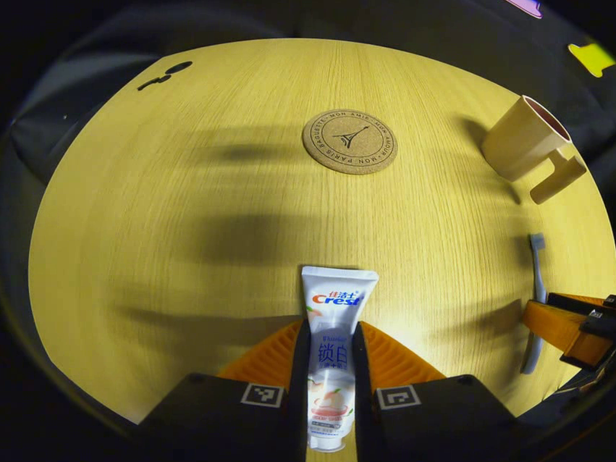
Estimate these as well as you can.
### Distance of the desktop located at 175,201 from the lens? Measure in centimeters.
17 cm

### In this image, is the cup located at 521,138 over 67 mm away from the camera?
yep

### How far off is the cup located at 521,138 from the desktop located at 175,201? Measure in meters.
0.33 m

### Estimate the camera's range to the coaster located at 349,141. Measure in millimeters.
198 mm

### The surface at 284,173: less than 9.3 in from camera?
yep

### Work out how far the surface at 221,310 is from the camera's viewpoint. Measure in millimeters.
145 mm

